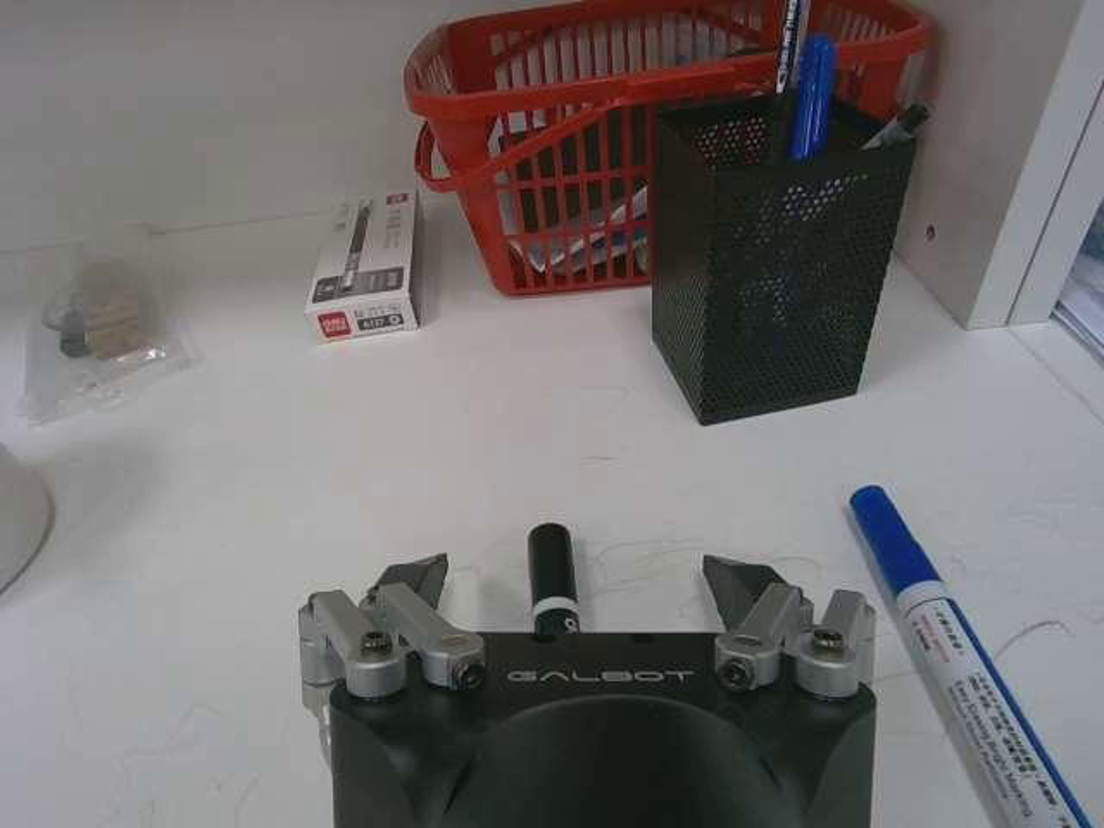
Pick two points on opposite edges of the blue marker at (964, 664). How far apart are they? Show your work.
Physical span ≈ 2.0 cm
Opposite edges: (925, 688), (986, 651)
Apparent span = sqrt((986 - 925)^2 + (688 - 651)^2) = 71 px
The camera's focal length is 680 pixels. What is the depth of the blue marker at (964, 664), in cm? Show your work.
Depth = focal length * physical span / apparent span = 680 * 2.0 / 71 = 19.2 cm
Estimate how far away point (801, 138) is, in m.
0.271
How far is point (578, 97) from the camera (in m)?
0.294
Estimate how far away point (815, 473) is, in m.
0.265
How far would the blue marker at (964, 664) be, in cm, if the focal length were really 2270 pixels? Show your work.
Depth = focal length * physical span / apparent span = 2270 * 2.0 / 71 = 63.9 cm
